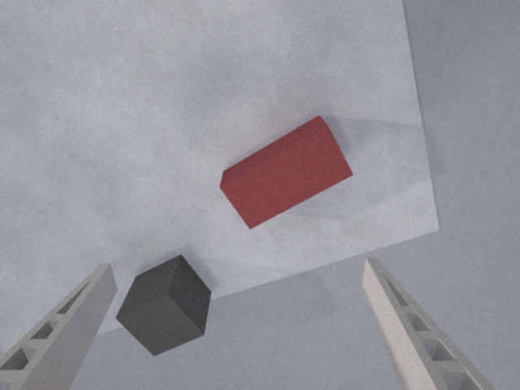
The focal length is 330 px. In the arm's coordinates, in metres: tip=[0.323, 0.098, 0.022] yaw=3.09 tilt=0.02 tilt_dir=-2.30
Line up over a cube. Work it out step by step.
Cube: at (166, 306)
Going straight down, the gripper lands at: (244, 193)
Offset right in the image ≈ -0.053 m
Offset up in the image ≈ -0.073 m
Image right, in the arm's axes = (cos(yaw), sin(yaw)) = (cos(3.09), sin(3.09)) = (-0.999, 0.052)
Image up, in the arm's axes = (-sin(yaw), cos(yaw)) = (-0.052, -0.999)
Move = offset right * image right + offset up * image up = -0.053 * (-0.999, 0.052) + (-0.073) * (-0.052, -0.999) = (0.057, 0.070) m
Goal = tip + move = (0.323, 0.098) + (0.057, 0.070) = (0.380, 0.168) m
Distance to move = sqrt(0.057^2 + 0.070^2) = 0.090 m
Lined up to begin with (within 0.02 m)? 0.090 >= 0.02, so no
